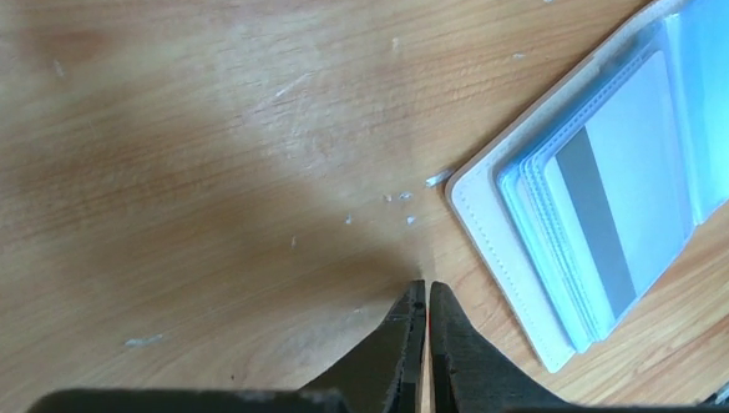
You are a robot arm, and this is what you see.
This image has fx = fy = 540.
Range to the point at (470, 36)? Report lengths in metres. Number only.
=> 0.130
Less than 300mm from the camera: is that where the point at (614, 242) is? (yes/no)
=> yes
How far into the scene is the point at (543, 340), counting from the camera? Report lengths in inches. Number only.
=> 7.2
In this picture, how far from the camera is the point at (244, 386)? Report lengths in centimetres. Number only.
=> 13.8
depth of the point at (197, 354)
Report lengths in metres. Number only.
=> 0.129
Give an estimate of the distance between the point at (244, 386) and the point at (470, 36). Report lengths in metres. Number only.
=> 0.103
